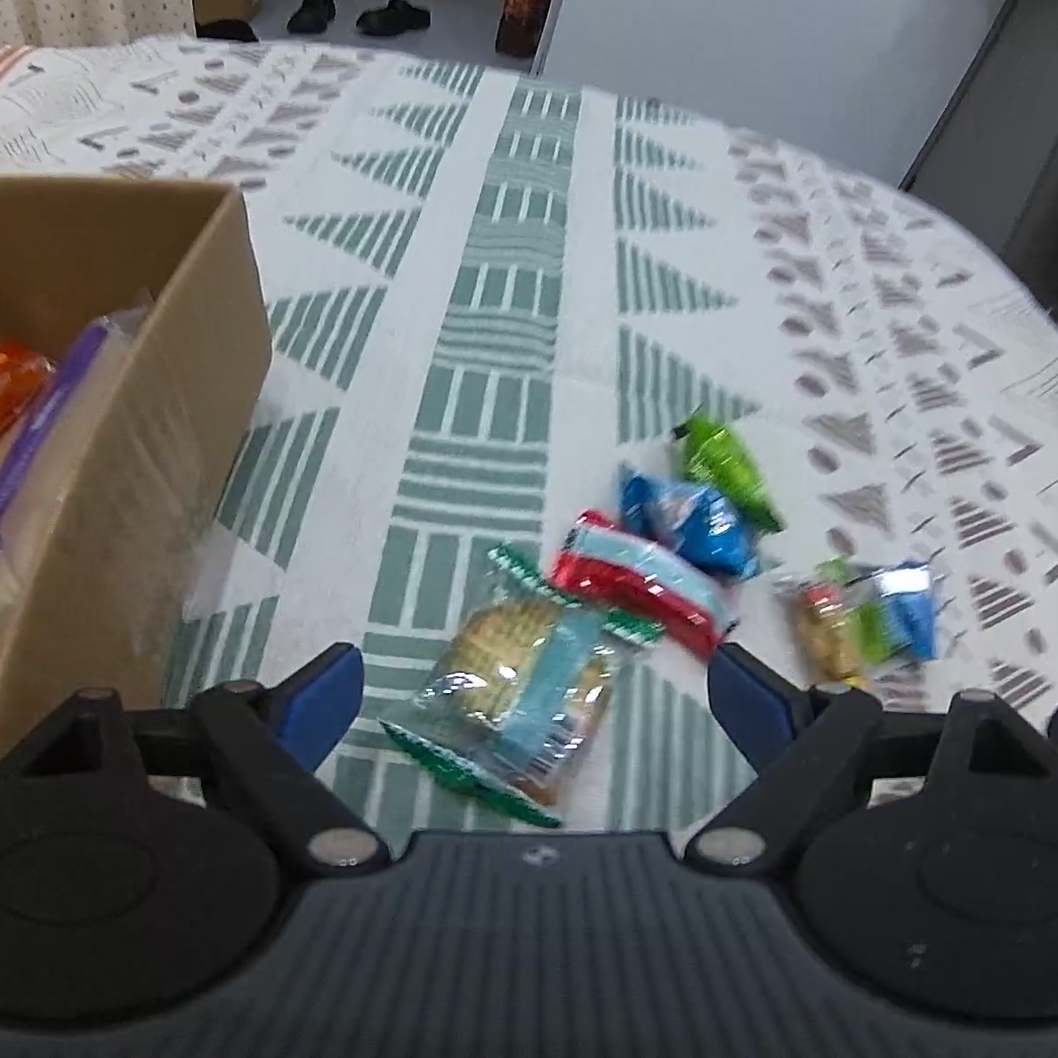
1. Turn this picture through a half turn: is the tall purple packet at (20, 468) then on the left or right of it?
right
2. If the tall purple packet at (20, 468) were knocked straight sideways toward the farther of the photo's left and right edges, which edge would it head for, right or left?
right
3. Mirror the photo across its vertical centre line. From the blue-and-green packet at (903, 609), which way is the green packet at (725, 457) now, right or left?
right
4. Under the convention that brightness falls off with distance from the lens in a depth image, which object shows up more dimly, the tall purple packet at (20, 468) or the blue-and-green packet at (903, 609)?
the blue-and-green packet
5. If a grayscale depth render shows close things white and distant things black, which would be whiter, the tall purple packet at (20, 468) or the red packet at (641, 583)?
the tall purple packet
